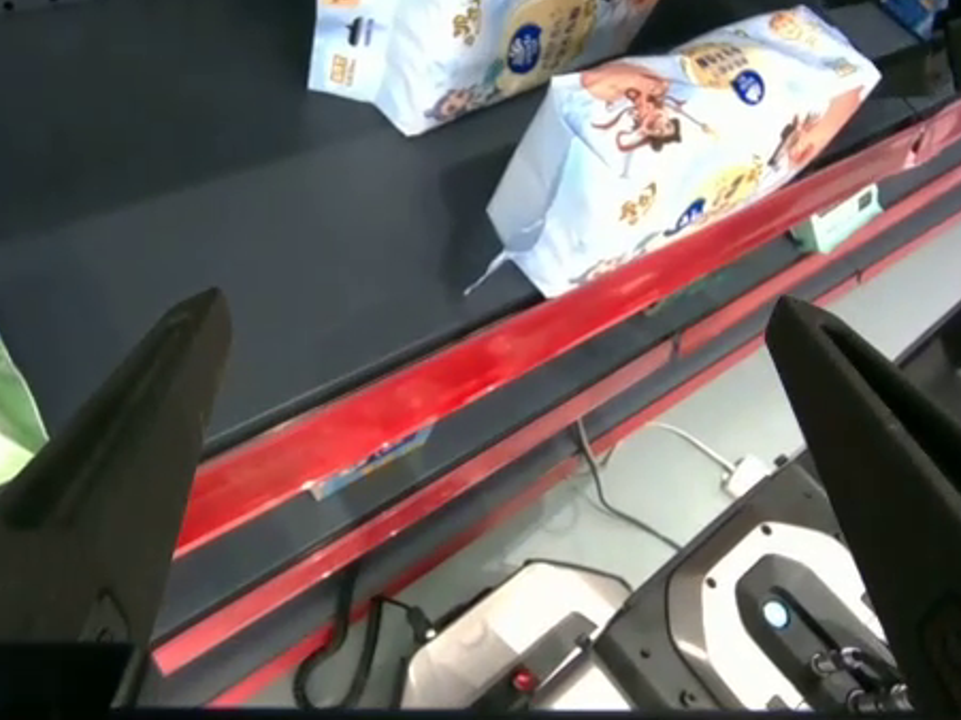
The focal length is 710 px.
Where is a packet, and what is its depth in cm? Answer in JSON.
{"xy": [672, 135], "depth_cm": 33.6}
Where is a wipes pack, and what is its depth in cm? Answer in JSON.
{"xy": [448, 28], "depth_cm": 36.4}
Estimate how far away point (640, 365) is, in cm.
92.3
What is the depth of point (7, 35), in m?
0.40
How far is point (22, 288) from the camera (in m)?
0.33
